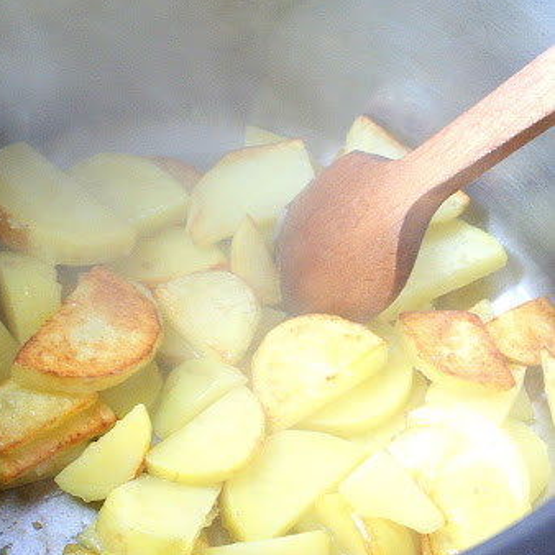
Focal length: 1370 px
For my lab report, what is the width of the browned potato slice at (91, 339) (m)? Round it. about 0.03 m
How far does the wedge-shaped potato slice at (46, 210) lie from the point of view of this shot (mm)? about 465 mm
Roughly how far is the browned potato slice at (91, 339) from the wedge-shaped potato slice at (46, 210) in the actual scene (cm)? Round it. about 6 cm
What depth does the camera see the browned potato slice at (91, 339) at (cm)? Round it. about 42 cm
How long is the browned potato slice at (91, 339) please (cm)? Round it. about 5 cm
